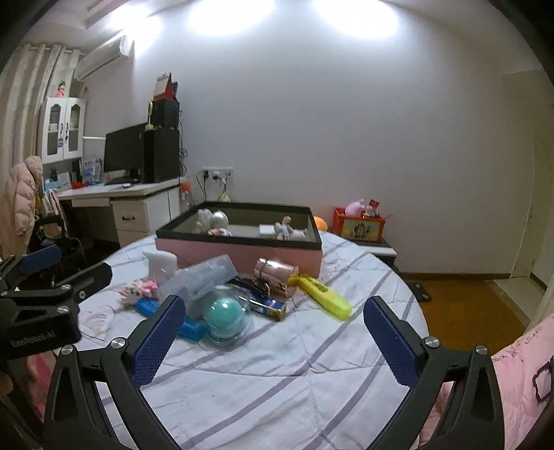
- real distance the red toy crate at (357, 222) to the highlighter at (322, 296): 110.3 centimetres
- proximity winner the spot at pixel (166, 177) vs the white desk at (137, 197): the white desk at (137, 197)
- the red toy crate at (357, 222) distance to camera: 124.4 centimetres
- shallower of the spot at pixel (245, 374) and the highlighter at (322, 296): the spot at pixel (245, 374)
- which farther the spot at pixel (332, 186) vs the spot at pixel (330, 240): the spot at pixel (332, 186)
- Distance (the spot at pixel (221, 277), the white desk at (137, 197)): 106.7 centimetres
